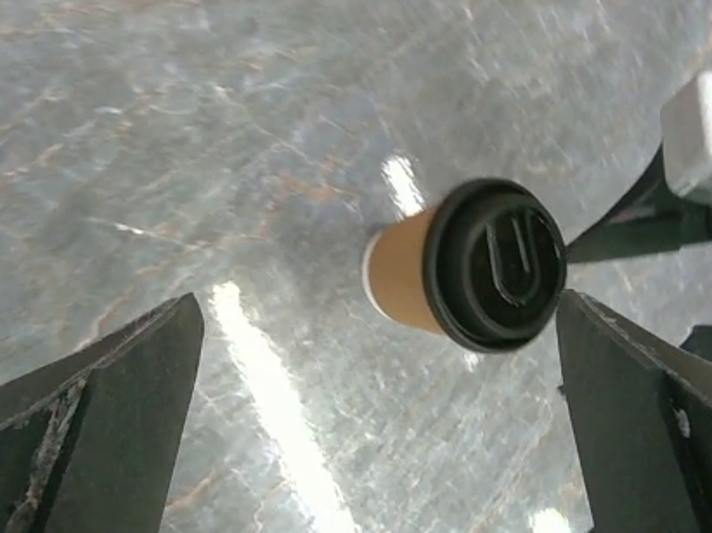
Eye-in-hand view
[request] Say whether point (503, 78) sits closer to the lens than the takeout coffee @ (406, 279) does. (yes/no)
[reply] no
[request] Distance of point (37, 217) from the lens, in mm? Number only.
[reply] 331
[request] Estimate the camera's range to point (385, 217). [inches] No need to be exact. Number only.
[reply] 17
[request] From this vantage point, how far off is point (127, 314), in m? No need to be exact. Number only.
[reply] 0.35
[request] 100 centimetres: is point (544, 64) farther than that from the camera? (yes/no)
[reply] no
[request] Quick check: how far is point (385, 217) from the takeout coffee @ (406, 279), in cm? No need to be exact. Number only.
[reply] 8
